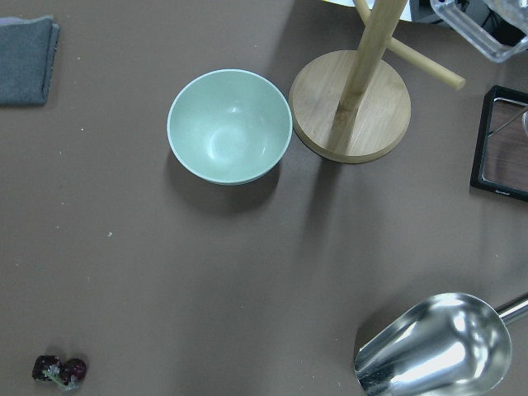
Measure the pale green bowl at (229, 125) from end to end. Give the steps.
True size ≈ 13.1 cm
Edge pixels: (187, 168), (272, 83)
Size in pixels = √((272 - 187)² + (168 - 83)²) = 120 px
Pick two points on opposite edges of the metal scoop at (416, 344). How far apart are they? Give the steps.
True size ≈ 13.7 cm
Edge pixels: (365, 344), (511, 344)
Size in pixels = 511 - 365 = 146 px
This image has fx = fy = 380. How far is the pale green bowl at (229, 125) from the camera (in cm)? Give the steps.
Depth = focal length × true size / size in pixels = 380 × 13.1 / 120 = 41.5 cm
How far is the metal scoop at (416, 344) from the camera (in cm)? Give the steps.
Depth = focal length × true size / size in pixels = 380 × 13.7 / 146 = 35.7 cm
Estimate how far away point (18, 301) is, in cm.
40.8
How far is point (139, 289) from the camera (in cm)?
41.3
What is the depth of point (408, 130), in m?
0.469
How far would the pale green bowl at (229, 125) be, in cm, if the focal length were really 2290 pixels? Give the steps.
Depth = focal length × true size / size in pixels = 2290 × 13.1 / 120 = 250.0 cm
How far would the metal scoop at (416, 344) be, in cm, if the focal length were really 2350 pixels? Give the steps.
Depth = focal length × true size / size in pixels = 2350 × 13.7 / 146 = 220.5 cm
